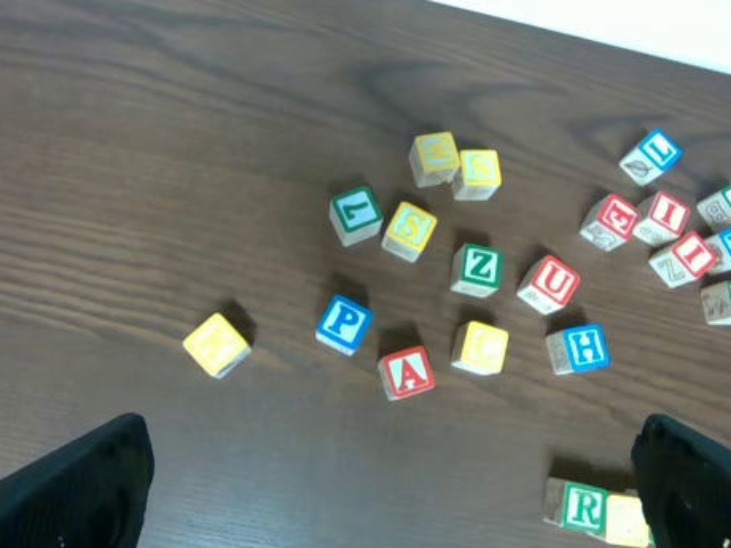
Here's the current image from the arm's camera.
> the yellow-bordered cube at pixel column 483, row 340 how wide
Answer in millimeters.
Around 34 millimeters, I'd say.
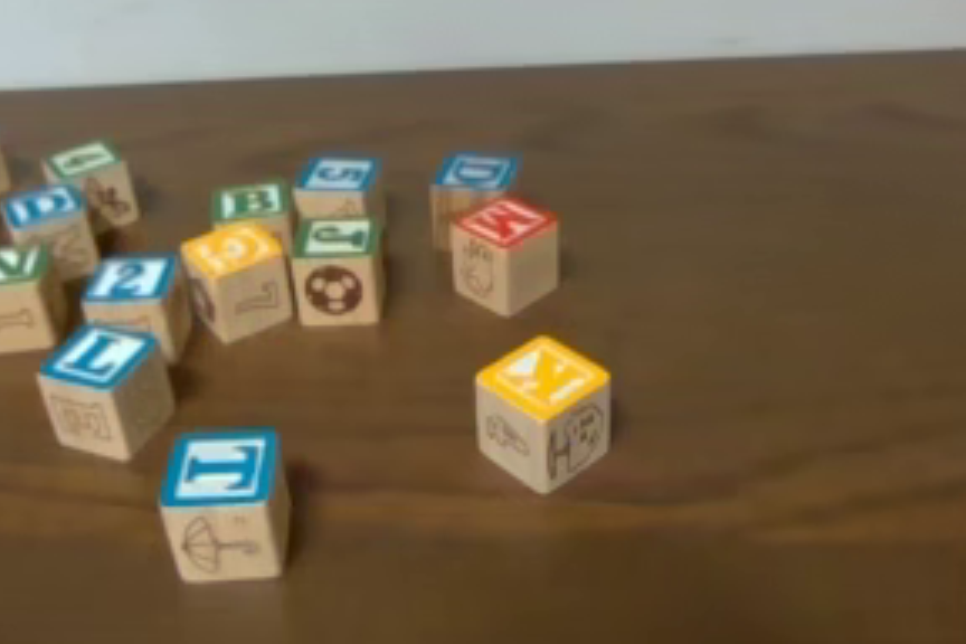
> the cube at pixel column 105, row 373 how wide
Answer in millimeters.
Around 42 millimeters, I'd say.
